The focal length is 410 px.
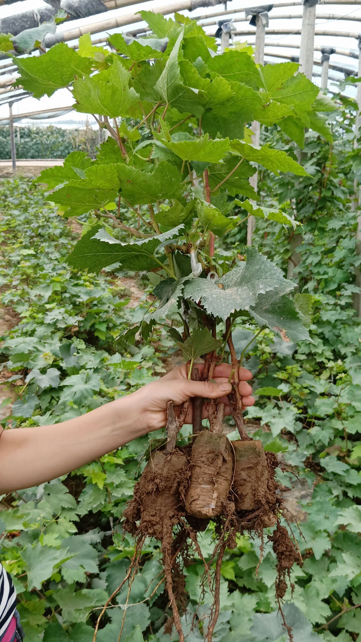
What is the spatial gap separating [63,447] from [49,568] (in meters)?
0.50

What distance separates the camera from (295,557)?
1.23 m

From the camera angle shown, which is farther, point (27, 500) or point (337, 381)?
point (337, 381)

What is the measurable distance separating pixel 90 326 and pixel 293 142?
10.1 ft

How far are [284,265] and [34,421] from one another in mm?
3271

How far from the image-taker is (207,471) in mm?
1111

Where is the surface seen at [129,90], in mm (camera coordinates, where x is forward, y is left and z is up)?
(974, 121, 548)

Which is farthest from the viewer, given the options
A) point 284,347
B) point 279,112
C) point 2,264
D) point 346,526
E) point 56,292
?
point 2,264

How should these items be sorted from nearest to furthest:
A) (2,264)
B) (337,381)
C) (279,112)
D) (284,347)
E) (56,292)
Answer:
(279,112), (337,381), (284,347), (56,292), (2,264)

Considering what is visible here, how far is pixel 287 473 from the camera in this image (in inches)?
96.0

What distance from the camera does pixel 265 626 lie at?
145 cm

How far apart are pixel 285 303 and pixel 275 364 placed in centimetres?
263

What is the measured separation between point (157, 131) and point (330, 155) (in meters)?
3.32

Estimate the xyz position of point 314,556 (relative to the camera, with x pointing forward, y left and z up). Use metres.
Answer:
(1.94, -0.63, -1.11)

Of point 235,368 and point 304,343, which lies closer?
point 235,368

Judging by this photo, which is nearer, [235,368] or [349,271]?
[235,368]

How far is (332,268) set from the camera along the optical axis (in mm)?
3777

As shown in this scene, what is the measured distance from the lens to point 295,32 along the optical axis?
24.1ft

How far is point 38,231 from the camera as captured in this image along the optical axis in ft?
22.9

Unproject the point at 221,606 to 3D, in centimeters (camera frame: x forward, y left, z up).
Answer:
(162, -16, -113)

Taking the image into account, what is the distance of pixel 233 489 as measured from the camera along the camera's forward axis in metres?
1.16

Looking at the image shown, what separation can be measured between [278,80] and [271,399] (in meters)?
2.53

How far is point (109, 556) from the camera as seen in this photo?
75.4 inches
